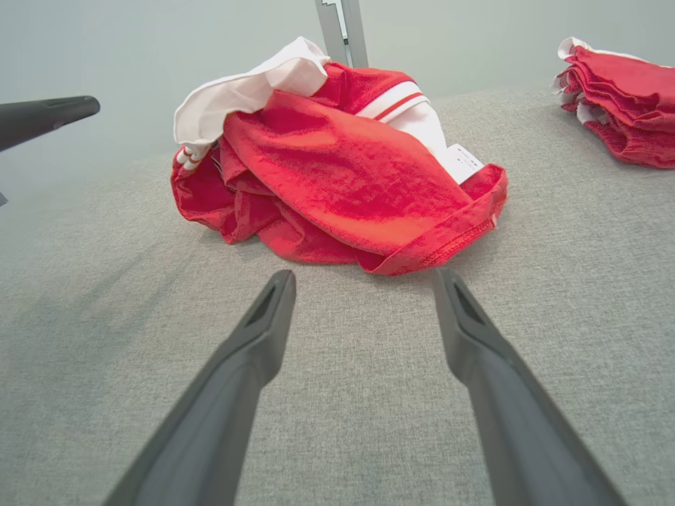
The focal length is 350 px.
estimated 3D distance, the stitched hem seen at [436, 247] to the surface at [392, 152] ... 0.062 metres
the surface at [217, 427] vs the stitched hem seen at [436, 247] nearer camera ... The surface at [217, 427]
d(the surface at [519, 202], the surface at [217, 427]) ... 0.250 metres
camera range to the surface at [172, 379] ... 0.215 metres
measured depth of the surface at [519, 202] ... 0.248 metres
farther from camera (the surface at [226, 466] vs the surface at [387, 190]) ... The surface at [387, 190]
